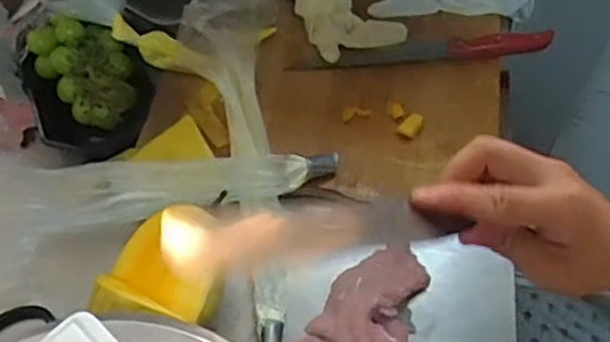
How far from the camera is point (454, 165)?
384 mm

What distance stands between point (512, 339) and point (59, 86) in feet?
1.635

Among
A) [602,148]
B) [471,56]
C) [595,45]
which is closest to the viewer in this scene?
[471,56]

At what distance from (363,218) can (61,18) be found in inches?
14.56

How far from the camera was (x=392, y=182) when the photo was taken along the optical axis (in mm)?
650

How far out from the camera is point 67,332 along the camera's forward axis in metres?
0.445

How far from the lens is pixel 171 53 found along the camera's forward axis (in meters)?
0.694

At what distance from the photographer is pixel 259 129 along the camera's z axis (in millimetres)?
659

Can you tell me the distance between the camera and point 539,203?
364 millimetres

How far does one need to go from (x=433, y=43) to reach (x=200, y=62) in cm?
25.2

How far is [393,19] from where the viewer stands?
76.0cm

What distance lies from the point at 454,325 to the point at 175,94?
1.176 ft

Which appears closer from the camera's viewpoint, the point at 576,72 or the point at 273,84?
the point at 273,84

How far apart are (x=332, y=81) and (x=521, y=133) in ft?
1.459

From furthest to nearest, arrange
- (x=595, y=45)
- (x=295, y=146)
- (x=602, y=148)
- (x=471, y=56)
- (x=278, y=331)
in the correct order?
(x=602, y=148) > (x=595, y=45) > (x=471, y=56) > (x=295, y=146) > (x=278, y=331)

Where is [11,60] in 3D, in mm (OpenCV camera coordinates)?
(-305, -115, 711)

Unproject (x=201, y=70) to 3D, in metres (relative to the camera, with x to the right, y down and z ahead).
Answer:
(-0.102, -0.099, 0.672)

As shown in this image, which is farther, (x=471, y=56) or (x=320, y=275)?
(x=471, y=56)

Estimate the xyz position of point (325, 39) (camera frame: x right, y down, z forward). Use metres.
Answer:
(0.022, -0.142, 0.739)

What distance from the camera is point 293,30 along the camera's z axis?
753mm

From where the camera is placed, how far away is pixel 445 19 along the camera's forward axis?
0.764 meters

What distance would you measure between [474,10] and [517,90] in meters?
0.242

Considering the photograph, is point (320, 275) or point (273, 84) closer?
point (320, 275)
